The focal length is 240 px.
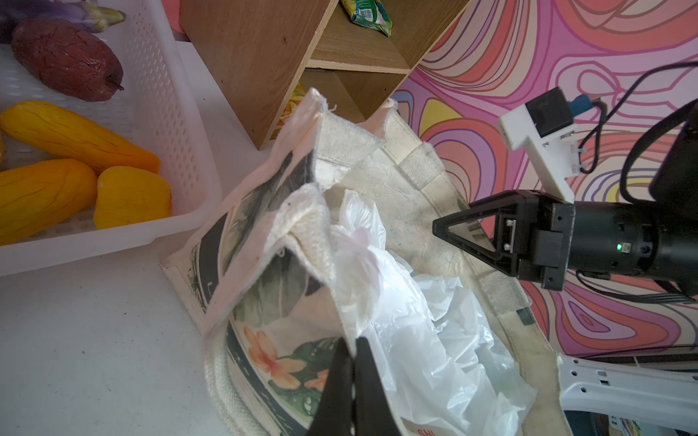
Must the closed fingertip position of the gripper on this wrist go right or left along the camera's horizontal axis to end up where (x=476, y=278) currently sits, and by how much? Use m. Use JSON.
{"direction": "right", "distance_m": 0.144}

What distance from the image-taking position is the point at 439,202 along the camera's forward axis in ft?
0.861

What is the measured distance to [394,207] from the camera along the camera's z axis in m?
0.261

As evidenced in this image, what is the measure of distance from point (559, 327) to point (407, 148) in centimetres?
71.3

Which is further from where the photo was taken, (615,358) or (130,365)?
(615,358)

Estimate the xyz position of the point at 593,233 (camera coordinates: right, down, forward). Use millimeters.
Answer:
(196, 14, 197)

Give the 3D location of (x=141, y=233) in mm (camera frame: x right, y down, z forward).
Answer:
(-183, 15, 213)

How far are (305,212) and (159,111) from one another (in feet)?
1.023

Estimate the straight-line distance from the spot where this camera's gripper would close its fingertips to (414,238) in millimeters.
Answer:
196

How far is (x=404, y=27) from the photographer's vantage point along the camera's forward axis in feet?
1.656

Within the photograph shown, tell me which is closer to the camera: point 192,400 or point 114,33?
point 192,400

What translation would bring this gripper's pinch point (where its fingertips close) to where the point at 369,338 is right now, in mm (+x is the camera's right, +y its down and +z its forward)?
(13, 24, 64)

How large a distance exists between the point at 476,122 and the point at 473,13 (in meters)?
0.209

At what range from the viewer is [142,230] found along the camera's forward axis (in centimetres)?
21.3

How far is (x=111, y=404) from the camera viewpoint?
21.5 centimetres

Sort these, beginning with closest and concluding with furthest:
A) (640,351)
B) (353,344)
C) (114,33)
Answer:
(353,344)
(114,33)
(640,351)

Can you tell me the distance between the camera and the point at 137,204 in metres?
0.245

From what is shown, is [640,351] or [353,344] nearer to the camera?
[353,344]

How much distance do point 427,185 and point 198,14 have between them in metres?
0.436

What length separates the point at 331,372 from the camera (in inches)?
2.94

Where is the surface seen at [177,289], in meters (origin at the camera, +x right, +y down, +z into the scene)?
(-0.195, 0.078, 0.272)

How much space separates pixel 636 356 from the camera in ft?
1.800

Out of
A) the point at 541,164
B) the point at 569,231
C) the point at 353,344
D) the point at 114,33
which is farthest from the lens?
the point at 114,33

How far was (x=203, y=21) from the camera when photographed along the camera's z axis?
380 millimetres

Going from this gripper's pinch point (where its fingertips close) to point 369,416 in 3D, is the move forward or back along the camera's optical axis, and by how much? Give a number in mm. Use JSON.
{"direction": "back", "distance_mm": 34}

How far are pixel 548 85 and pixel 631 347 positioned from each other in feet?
1.922

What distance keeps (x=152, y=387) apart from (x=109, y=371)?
0.038 metres
